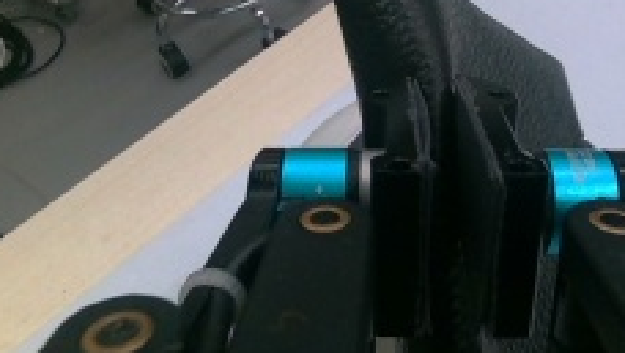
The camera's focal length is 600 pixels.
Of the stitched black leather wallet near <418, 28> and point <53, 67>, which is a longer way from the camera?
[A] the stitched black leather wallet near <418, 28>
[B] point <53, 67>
B
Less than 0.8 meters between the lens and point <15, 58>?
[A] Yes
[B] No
B
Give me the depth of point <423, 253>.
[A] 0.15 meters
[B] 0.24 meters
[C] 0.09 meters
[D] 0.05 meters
C
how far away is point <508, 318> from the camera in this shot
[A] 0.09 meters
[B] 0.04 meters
A
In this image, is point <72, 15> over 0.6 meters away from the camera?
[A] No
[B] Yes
B
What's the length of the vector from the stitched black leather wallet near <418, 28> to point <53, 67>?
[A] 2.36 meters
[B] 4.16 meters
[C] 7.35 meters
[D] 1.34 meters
D
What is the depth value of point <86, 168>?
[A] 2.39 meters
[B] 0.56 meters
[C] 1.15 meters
C
